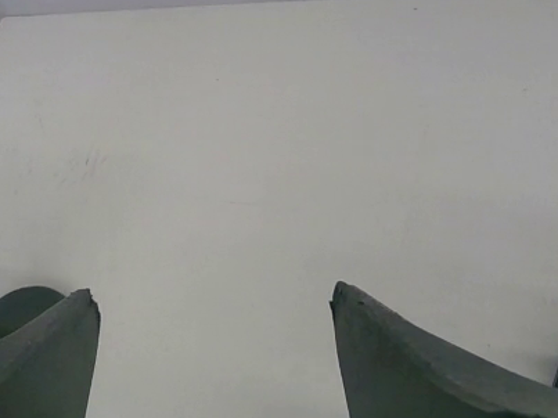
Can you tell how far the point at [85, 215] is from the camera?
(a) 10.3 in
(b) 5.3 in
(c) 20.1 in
c

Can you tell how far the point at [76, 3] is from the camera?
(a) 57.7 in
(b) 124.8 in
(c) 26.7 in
c

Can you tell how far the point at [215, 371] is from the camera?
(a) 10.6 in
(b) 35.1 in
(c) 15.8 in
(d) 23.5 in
c

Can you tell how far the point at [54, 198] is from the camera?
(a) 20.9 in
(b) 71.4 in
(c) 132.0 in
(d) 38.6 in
a

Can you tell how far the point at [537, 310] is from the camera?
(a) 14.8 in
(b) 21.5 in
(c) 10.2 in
a

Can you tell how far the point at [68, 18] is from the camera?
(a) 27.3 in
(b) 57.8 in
a

